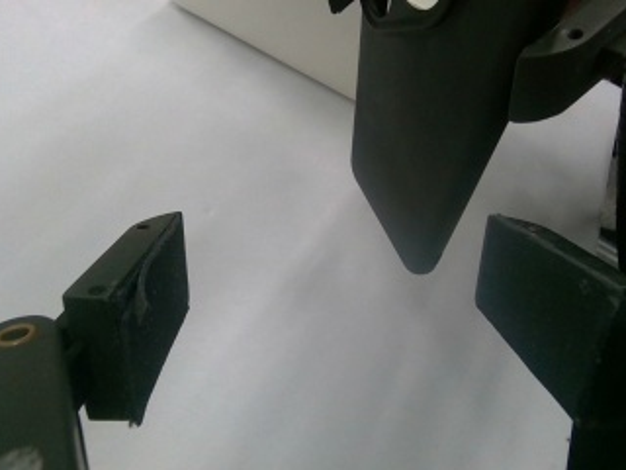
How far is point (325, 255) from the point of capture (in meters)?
0.27

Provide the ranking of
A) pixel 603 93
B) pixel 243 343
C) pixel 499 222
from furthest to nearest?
1. pixel 603 93
2. pixel 243 343
3. pixel 499 222

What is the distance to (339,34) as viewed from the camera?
30.7 cm

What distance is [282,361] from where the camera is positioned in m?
0.23

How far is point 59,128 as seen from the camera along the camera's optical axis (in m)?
0.27

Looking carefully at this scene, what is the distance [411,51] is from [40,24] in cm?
30.8

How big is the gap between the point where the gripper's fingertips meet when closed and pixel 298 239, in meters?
0.16

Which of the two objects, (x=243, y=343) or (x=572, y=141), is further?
(x=572, y=141)

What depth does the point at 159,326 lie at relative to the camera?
0.08 m

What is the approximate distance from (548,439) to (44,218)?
1.021 ft

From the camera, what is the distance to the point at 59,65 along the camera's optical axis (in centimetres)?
29.5

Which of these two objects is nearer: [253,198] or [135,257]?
[135,257]

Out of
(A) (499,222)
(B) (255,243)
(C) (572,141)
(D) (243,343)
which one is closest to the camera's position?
(A) (499,222)

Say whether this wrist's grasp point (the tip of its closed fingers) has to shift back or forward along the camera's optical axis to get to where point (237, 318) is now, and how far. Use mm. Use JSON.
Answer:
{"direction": "forward", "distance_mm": 120}

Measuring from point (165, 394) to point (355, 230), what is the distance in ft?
0.50

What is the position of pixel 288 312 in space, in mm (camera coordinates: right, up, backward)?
(-14, -44, -242)

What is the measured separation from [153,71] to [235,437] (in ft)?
0.86

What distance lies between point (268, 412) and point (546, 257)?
0.17m

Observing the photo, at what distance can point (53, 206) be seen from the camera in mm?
238

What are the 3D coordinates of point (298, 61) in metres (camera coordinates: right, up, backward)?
(-0.012, 0.139, -0.342)

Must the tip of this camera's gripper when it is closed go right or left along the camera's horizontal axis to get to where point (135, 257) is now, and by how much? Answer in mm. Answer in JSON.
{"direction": "left", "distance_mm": 36}

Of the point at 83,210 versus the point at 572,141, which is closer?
the point at 83,210

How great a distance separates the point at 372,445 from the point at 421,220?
120 millimetres

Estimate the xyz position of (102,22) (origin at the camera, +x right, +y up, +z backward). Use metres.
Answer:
(-0.168, 0.170, -0.328)

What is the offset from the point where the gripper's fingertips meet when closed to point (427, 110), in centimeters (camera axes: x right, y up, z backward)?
(3.6, 4.5, -3.7)

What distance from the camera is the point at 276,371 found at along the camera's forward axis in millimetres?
223

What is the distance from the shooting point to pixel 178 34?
1.127 feet
